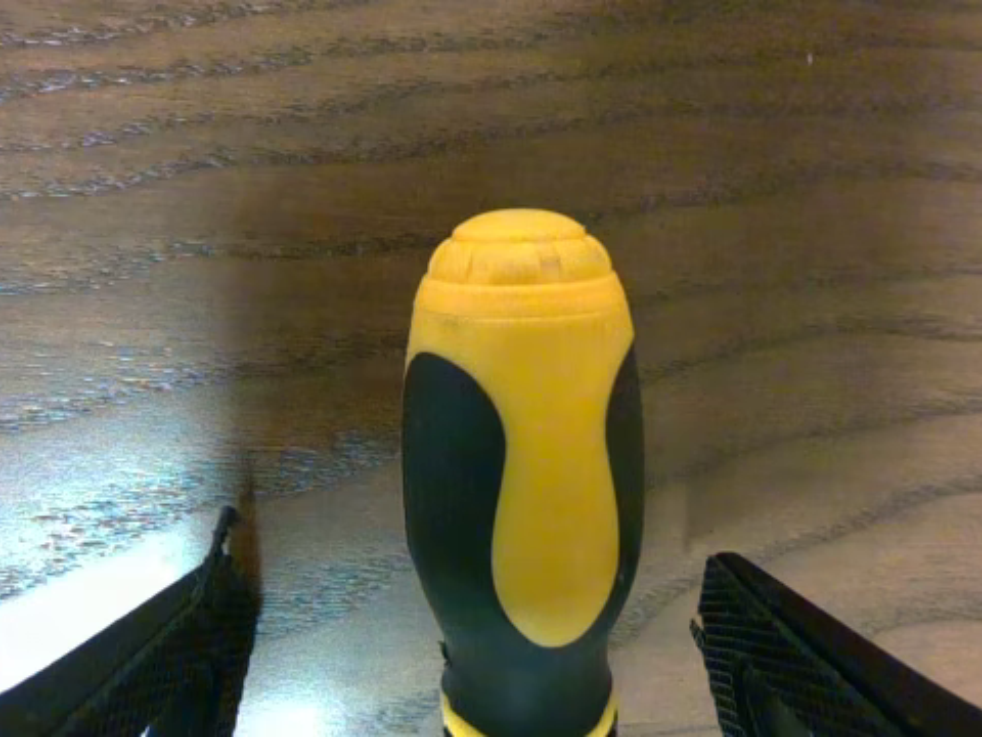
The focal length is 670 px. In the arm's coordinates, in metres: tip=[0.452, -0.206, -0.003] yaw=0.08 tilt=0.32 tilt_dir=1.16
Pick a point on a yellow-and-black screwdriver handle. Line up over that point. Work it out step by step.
Yellow-and-black screwdriver handle: pixel (518, 432)
Going straight down, the gripper lands at: (469, 609)
Gap right in the image ≈ 0.002 m
Gap up in the image ≈ 0.031 m
Image right, in the arm's axes = (cos(yaw), sin(yaw)) = (cos(0.08), sin(0.08)) = (0.997, 0.080)
Image up, in the arm's axes = (-sin(yaw), cos(yaw)) = (-0.080, 0.997)
Move = gap right · image right + gap up · image up = 0.002 · (0.997, 0.080) + 0.031 · (-0.080, 0.997) = (0.000, 0.031) m
Goal = tip + move = (0.452, -0.206) + (0.000, 0.031) = (0.452, -0.175) m
Distance to move = √(0.000² + 0.031²) = 0.031 m
Lined up before moving (within 0.02 m)? 0.031 ≥ 0.02, so no
